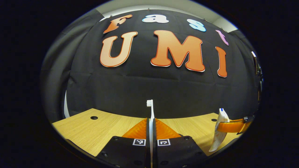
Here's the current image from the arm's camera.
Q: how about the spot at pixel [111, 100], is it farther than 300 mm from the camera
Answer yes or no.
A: Yes
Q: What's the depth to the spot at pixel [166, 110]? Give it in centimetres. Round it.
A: Approx. 48 cm
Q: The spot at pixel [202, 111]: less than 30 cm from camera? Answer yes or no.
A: No
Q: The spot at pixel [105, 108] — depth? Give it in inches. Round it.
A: Approx. 20 in
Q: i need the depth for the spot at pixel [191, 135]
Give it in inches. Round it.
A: Approx. 10 in
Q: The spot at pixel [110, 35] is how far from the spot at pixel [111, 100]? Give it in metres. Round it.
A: Approx. 0.60 m
